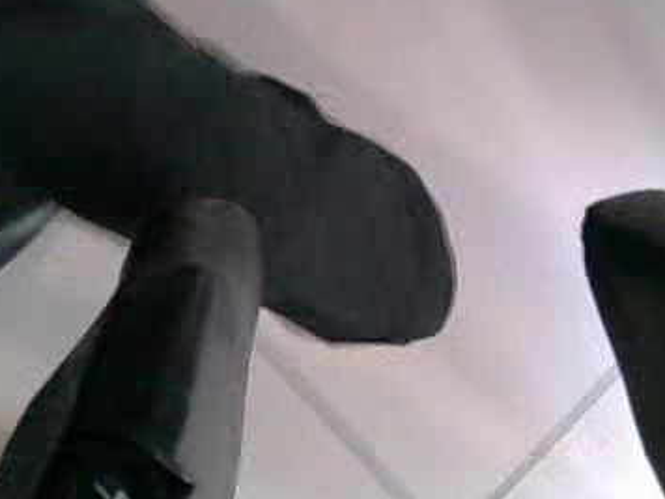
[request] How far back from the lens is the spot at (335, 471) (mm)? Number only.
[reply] 636
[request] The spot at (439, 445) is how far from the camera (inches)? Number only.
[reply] 25.3
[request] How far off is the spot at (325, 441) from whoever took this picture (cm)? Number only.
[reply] 63.4
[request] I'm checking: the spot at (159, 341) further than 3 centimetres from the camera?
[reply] Yes.
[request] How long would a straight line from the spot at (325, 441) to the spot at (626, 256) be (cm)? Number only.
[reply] 56.8
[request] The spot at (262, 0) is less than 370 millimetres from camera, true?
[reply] No.
